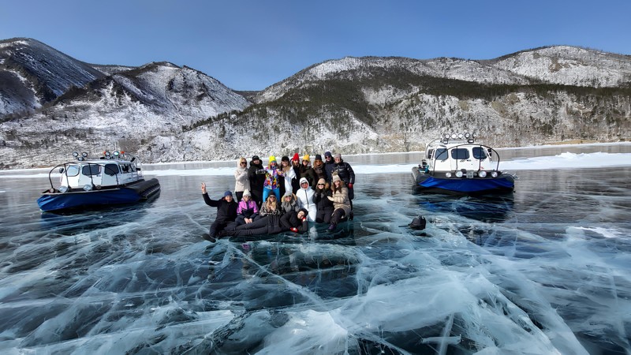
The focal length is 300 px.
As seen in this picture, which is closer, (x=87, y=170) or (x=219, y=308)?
(x=219, y=308)

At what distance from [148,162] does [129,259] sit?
215 feet

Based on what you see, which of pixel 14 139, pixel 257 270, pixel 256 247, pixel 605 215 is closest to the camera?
pixel 257 270

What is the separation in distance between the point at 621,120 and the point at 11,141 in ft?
464

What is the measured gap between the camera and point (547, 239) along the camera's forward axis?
243 inches

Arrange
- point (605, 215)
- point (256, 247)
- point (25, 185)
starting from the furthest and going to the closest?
point (25, 185) > point (605, 215) > point (256, 247)

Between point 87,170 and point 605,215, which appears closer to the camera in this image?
point 605,215

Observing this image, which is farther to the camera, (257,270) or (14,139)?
(14,139)

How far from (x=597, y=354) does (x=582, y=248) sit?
3553 mm

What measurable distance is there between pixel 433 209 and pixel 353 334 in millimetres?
7112

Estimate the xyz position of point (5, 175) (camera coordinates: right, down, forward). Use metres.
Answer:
(-41.48, -0.26, 40.69)

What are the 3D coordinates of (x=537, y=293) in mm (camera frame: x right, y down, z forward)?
(2996, 1559, 4098)

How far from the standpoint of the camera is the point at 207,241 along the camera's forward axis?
7.00 meters

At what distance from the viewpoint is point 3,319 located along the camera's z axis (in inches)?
160

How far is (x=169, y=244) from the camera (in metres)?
6.95

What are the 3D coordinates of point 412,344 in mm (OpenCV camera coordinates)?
(1027, 1759, 3201)

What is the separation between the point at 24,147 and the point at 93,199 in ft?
247

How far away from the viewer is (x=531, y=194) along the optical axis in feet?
37.1

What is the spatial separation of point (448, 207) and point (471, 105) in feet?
260

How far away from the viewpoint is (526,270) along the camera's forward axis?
189 inches

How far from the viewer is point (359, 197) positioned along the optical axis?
1227 centimetres

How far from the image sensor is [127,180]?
47.1ft

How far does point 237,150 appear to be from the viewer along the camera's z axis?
69.4m
